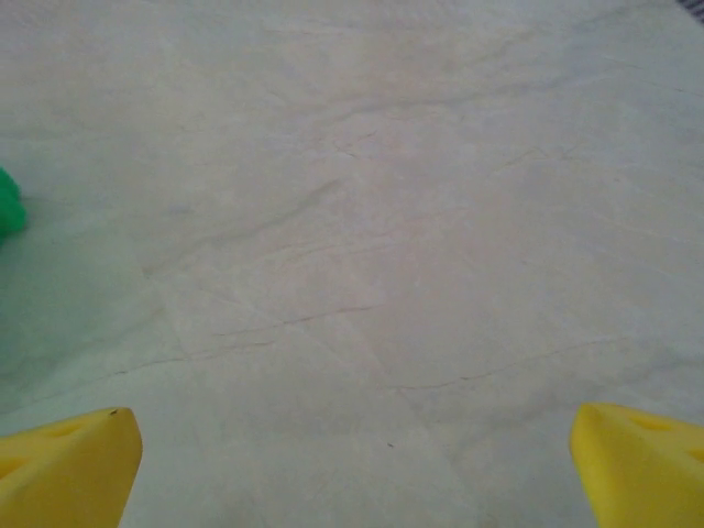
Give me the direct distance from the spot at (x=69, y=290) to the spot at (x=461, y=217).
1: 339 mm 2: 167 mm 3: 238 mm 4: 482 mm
2: 167 mm
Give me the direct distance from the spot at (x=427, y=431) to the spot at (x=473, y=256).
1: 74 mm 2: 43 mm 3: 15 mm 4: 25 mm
1: 74 mm
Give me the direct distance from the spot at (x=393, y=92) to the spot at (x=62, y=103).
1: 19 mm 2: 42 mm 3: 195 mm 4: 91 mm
3: 195 mm
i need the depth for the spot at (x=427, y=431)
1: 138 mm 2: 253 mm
1: 138 mm
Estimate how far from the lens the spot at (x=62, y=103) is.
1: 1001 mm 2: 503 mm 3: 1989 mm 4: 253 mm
4: 253 mm
